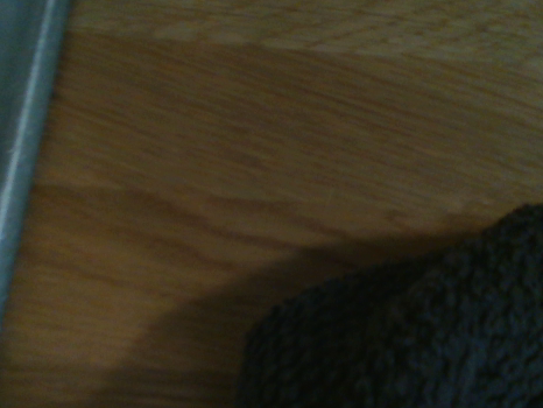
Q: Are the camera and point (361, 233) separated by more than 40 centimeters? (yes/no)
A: No.
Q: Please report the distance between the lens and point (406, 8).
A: About 24.4 centimeters.
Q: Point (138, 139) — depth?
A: About 22.6 centimeters.
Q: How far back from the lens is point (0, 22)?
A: About 22.6 centimeters.
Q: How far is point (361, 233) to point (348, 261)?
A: About 1.0 centimeters.
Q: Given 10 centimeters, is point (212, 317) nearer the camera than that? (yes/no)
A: No.
